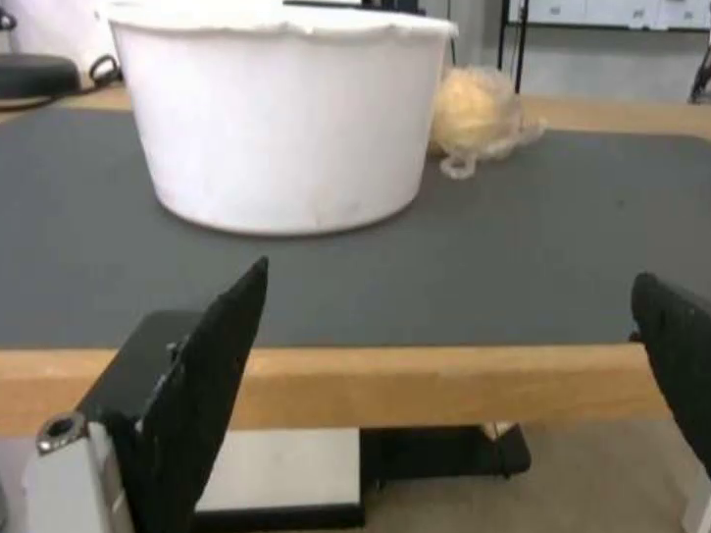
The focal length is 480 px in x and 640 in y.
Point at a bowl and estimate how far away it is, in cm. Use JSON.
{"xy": [284, 120], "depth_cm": 25.7}
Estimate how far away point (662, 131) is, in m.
0.638
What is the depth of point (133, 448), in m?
0.078
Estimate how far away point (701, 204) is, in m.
0.394
